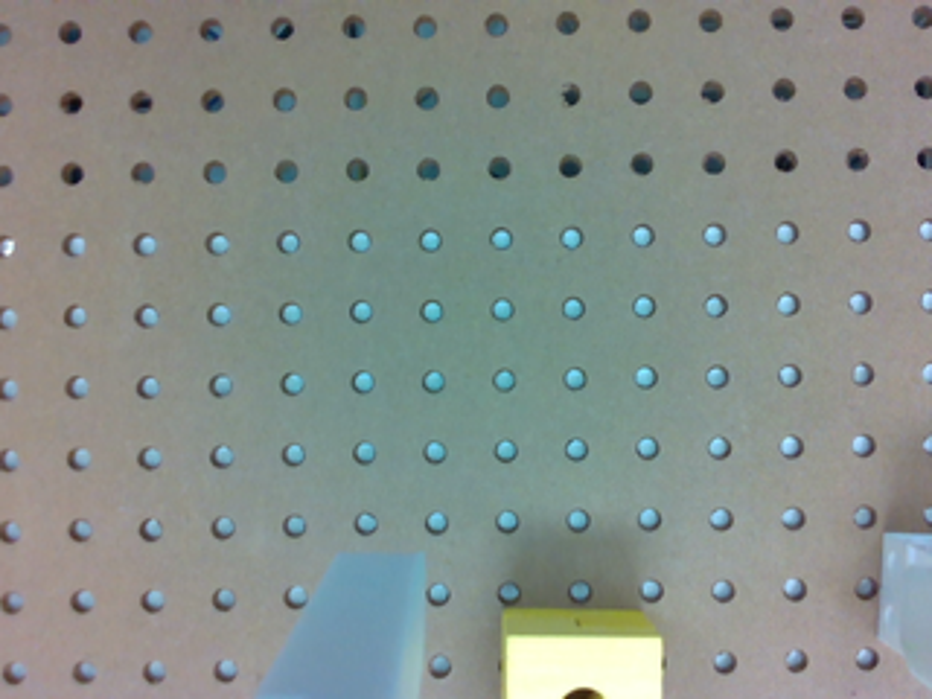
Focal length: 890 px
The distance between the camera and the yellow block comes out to 291 mm.
